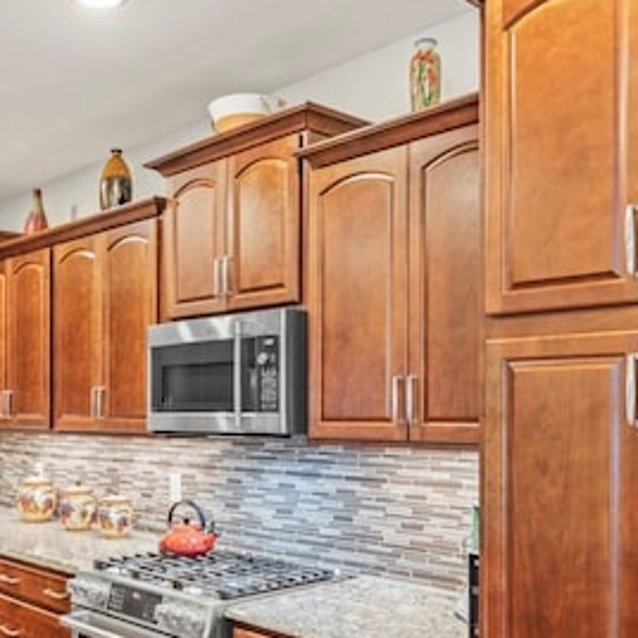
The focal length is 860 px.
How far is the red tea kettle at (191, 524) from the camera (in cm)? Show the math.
Edges: (159, 540), (217, 540)
Actual span: about 21.6 cm
Span in pixels = 217 - 159 = 58 px
Depth = focal length * actual span / span in pixels = 860 * 21.6 / 58 = 320.3 cm
